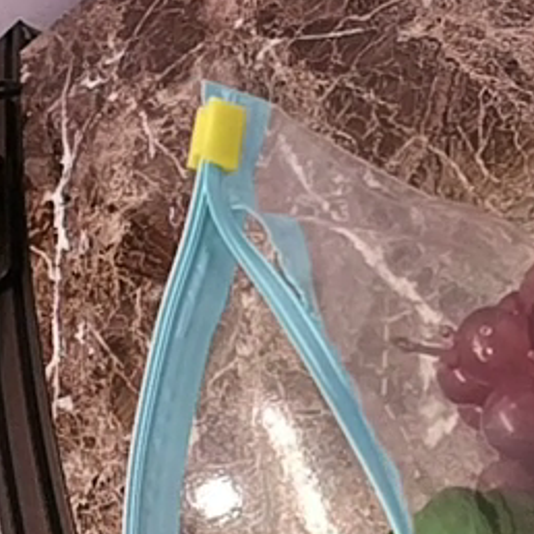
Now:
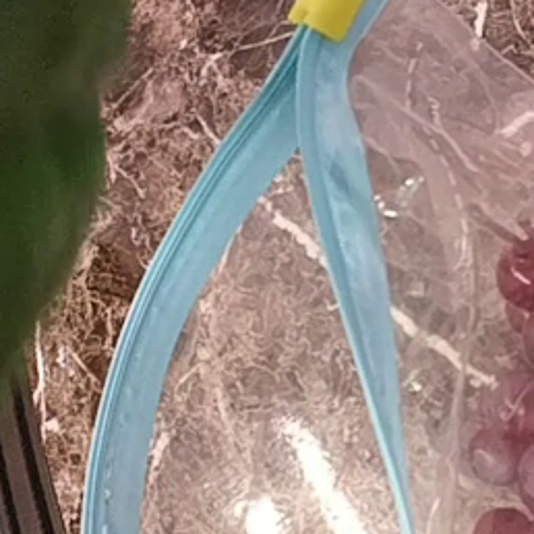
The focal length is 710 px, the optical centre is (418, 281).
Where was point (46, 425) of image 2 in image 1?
[58, 402]
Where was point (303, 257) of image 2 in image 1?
[360, 264]
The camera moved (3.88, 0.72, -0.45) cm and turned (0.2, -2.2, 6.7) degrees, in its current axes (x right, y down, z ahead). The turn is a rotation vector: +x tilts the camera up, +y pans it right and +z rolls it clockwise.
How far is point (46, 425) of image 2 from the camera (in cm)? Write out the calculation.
Same point in image 1: (58, 402)
Lens distortion: too large to triangulate
Depth by eye ≈ 36.7 cm
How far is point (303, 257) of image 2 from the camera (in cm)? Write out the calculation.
Same point in image 1: (360, 264)
Lens distortion: small
Corrected for the turn = (360, 264) rotated by (-0.2, 2.2, -6.7) degrees = (386, 272)
Parallax in x = 386 − 303 = 83 px
Pixels from centre = 386 − 418 = -32 px
Depth = (focal length × move right − pixels from centre × move ahead) ÷ parallax = (710 × 3.88 − (-32) × (-0.45)) ÷ 83 = (2754.8 − 14.4) ÷ 83 = 2740.4 ÷ 83 = 33.0 cm
